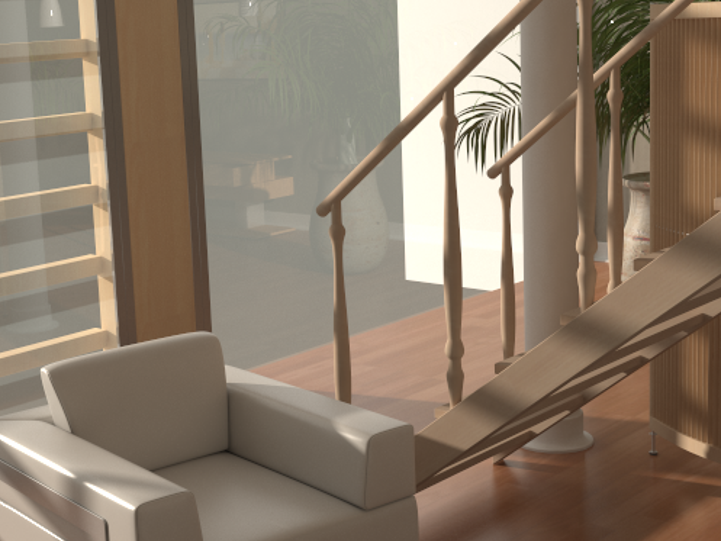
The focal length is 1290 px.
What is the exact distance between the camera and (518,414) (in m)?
3.60

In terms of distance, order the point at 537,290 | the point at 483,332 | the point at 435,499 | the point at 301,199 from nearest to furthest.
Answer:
1. the point at 435,499
2. the point at 537,290
3. the point at 301,199
4. the point at 483,332

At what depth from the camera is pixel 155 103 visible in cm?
554

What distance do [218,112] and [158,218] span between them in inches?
23.7

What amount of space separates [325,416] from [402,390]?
2.24m

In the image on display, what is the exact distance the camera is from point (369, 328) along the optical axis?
271 inches

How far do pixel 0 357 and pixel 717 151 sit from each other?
2777mm

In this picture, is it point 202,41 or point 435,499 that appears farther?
point 202,41

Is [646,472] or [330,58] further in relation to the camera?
[330,58]

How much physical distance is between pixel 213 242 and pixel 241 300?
0.35 meters

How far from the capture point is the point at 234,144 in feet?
19.6

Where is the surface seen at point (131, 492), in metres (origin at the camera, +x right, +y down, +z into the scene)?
(-0.54, 0.53, 3.03)

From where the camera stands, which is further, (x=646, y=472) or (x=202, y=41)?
(x=202, y=41)

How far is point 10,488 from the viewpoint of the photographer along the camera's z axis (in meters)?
3.47

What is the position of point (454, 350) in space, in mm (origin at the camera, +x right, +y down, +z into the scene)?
(263, 225, 3711)

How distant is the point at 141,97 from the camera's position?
5.47 m

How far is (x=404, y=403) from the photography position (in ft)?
18.4

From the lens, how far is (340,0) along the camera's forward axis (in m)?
6.45

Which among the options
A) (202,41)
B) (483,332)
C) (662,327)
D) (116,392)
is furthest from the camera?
(483,332)

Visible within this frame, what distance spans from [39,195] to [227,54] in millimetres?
1236

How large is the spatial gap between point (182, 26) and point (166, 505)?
3096 mm

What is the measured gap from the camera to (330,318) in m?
6.63

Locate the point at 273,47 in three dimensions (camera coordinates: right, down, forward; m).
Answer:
(-0.41, -1.07, 6.10)
